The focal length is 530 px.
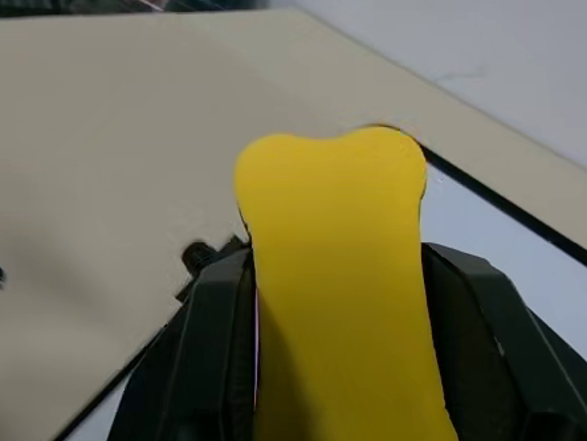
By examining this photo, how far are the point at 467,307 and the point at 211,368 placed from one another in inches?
1.49

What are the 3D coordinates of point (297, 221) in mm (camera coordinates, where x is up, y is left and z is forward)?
(0, -1, 95)

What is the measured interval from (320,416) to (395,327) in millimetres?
19

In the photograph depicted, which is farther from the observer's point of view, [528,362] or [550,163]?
[550,163]

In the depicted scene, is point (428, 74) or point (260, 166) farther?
point (428, 74)

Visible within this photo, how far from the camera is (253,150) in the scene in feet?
0.335

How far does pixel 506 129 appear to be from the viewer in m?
0.556

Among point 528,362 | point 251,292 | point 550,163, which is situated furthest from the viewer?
point 550,163

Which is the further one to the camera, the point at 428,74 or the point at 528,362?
the point at 428,74

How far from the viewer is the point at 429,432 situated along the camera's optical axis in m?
0.080

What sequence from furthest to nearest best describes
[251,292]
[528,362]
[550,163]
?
[550,163] → [251,292] → [528,362]

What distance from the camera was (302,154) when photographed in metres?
0.102

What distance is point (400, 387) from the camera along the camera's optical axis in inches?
3.25

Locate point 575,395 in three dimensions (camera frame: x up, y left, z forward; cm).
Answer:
(-2.1, -3.4, 6.3)

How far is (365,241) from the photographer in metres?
0.093

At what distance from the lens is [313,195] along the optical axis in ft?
0.321

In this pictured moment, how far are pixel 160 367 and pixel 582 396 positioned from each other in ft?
0.171

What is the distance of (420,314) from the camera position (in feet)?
0.283

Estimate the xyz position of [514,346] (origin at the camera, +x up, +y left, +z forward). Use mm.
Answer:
(-16, -28, 67)

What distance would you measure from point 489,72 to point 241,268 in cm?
55.6

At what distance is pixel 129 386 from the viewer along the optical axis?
2.57 inches
